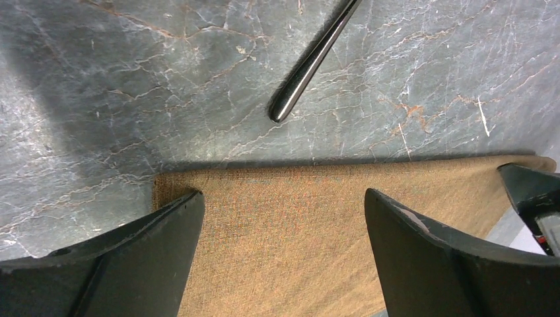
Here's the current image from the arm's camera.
The brown woven napkin at 282,264 sits 8.7 inches from the camera.
